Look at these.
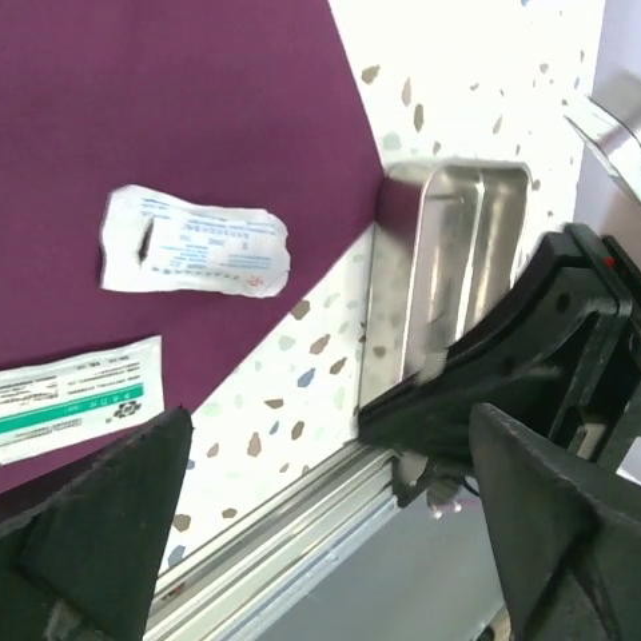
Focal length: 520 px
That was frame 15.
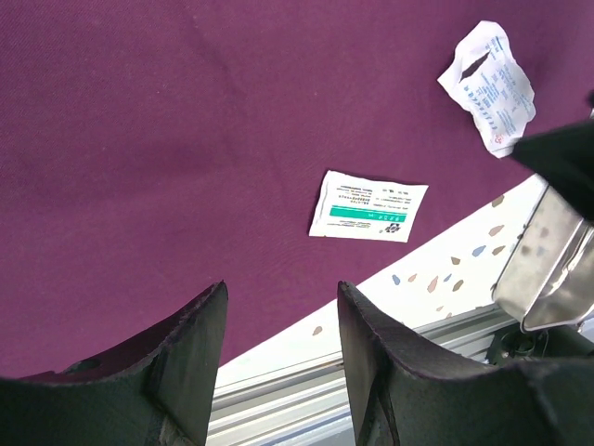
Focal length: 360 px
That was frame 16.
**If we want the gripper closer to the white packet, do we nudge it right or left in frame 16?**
right

